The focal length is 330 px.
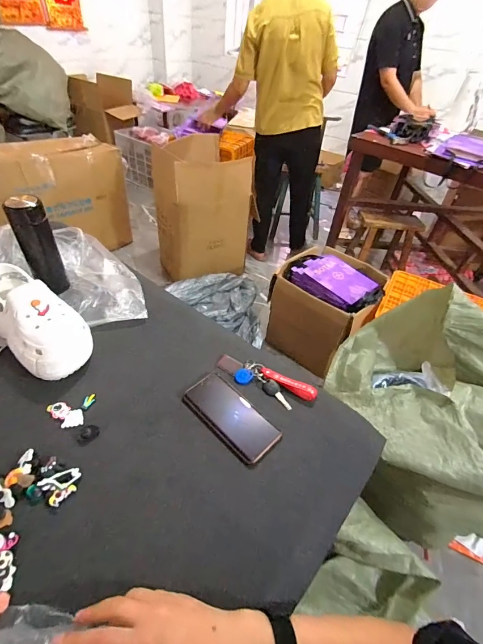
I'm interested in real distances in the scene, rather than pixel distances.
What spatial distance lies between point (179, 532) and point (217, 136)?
201.1cm

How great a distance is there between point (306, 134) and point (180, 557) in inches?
79.81

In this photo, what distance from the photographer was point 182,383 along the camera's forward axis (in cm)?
56.3

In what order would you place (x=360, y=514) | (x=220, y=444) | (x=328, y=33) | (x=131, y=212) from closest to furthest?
(x=220, y=444) < (x=360, y=514) < (x=328, y=33) < (x=131, y=212)

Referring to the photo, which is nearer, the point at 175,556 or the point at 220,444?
the point at 175,556

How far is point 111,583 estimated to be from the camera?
0.38 metres

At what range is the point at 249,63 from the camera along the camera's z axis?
1.61m

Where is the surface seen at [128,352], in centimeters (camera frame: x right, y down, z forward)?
(-21.2, 5.8, 61.4)

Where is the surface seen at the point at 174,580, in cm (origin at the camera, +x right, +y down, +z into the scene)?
(-8.0, 30.8, 39.2)

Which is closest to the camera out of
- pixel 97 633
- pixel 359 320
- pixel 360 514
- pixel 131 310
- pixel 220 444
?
pixel 97 633

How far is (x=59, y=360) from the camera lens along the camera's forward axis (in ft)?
1.74

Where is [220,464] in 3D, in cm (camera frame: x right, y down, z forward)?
(-3.1, 20.6, 47.5)

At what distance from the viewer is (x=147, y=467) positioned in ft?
1.52

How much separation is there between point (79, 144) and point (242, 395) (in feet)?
6.65

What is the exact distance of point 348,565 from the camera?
73.0 centimetres

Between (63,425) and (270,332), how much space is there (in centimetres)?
125.6

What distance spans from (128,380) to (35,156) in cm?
174.8

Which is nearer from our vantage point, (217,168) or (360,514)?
(360,514)

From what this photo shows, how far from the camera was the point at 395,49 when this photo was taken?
2038 millimetres

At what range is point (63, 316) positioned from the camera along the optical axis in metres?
0.56

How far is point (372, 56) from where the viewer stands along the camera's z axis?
2100 millimetres

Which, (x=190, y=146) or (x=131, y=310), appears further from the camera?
(x=190, y=146)

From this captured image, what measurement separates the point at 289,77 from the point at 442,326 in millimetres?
1378
